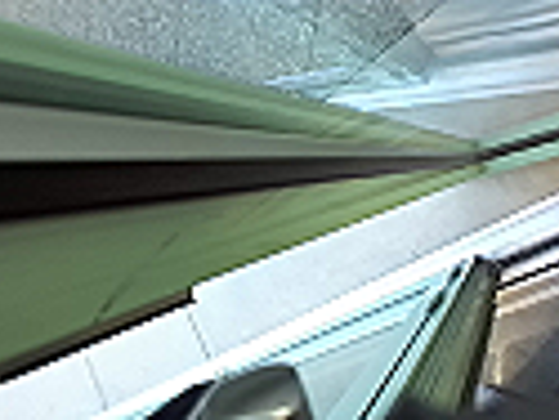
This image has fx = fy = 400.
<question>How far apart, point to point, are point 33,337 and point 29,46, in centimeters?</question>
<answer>Around 10.7 cm</answer>
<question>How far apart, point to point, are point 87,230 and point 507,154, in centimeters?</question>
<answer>Around 82.8 cm</answer>
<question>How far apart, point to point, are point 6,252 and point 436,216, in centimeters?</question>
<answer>Around 94.3 cm</answer>
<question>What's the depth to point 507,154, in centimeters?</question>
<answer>Around 78.4 cm</answer>
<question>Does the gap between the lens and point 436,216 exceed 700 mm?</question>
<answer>Yep</answer>
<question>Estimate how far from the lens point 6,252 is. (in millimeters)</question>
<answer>Around 131 mm</answer>
